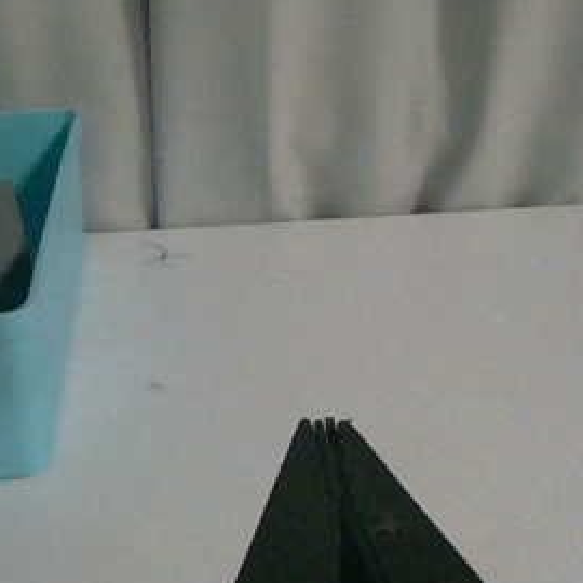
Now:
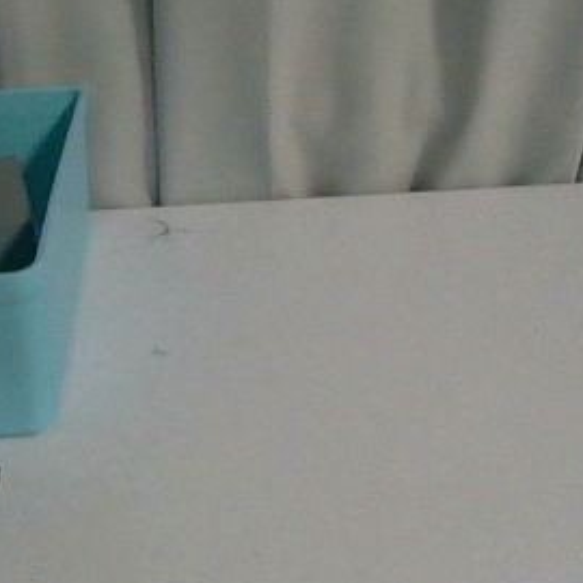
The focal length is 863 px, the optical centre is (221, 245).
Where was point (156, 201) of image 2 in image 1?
[153, 224]
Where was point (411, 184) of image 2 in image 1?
[415, 206]
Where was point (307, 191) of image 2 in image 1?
[309, 213]
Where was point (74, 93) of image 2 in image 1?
[69, 114]
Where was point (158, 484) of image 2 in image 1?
[157, 531]
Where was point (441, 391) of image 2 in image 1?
[451, 428]
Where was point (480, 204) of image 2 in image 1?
[486, 226]
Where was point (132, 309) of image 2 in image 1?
[129, 340]
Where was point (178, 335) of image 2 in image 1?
[176, 368]
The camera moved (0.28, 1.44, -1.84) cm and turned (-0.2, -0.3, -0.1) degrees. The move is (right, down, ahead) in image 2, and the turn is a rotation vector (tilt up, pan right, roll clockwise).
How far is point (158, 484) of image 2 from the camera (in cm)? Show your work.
Match in image 1: (157, 531)
Lens distortion: small
Without the rotation = (157, 531) rotated by (0.2, 0.3, 0.1) degrees = (161, 527)
Disparity in y = 527 - 484 = 43 px
Pixels from centre = 527 - 245 = 282 px
Depth = (focal length · move down - pixels from centre · move ahead) / disparity = (863 · 1.44 - 282 · (-1.84)) / 43 = (1242.72 - (-518.88)) / 43 = 1761.6 / 43 = 41.0 cm
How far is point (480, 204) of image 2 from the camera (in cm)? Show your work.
Match in image 1: (486, 226)
Lens distortion: small
Without the rotation = (486, 226) rotated by (0.2, 0.3, 0.1) degrees = (491, 223)
Disparity in y = 223 - 204 = 19 px
Pixels from centre = 223 - 245 = -22 px
Depth = (focal length · move down - pixels from centre · move ahead) / disparity = (863 · 1.44 - (-22) · (-1.84)) / 19 = (1242.72 - 40.48) / 19 = 1202.24 / 19 = 63.3 cm
